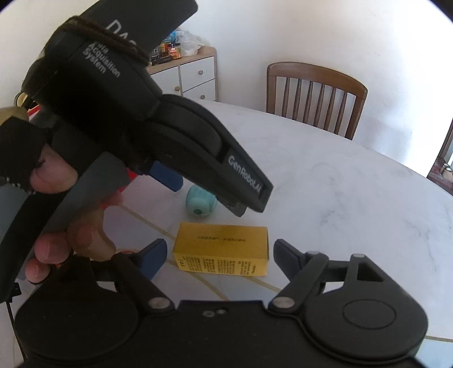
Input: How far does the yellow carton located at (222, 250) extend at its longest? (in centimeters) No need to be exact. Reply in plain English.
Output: The actual length of the yellow carton located at (222, 250) is close to 7 centimeters.
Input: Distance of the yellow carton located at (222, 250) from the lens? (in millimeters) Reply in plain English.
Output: From the viewpoint of this photo, the yellow carton located at (222, 250) is 148 millimeters away.
